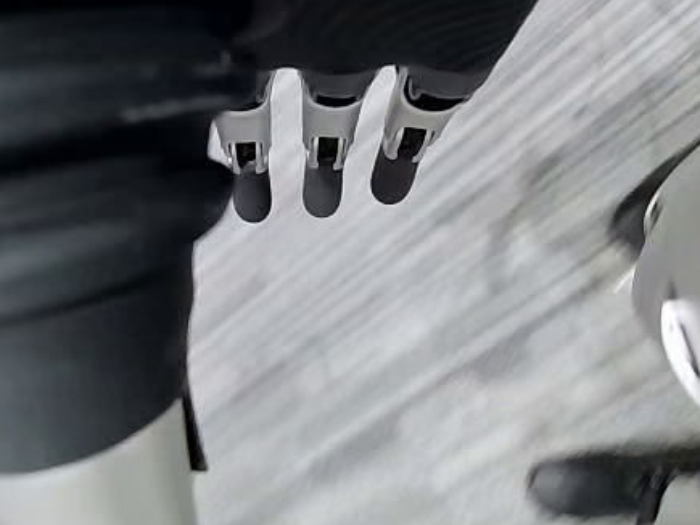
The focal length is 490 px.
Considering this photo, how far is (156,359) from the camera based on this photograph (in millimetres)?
66

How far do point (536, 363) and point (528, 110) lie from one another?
0.877 ft

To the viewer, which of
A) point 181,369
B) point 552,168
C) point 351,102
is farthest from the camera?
point 552,168

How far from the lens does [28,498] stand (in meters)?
0.061

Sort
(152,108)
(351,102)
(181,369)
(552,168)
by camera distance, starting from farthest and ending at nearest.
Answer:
(552,168)
(351,102)
(181,369)
(152,108)

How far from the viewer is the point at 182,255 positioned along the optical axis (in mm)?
63

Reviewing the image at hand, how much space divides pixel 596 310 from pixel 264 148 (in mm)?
467

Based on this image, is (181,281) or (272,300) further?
(272,300)

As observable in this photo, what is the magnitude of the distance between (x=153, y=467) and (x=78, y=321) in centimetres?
2.7

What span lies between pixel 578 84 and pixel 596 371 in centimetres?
29.2

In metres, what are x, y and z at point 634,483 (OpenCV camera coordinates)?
(0.265, 0.208, 0.501)

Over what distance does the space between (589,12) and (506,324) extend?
0.336 meters

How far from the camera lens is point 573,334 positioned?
1.728 ft

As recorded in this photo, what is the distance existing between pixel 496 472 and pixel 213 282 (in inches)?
16.32

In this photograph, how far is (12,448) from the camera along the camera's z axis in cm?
5.8

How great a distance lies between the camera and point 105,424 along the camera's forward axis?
0.204ft

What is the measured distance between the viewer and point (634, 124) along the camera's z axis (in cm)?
50.8

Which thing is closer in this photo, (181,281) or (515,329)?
(181,281)

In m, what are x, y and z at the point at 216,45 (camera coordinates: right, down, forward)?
(-0.014, -0.023, 0.050)

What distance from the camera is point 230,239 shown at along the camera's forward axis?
657mm

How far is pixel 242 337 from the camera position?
0.652 m

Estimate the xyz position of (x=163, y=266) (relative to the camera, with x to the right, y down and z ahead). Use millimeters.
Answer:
(-24, 1, 60)

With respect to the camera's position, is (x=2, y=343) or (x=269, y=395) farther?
(x=269, y=395)
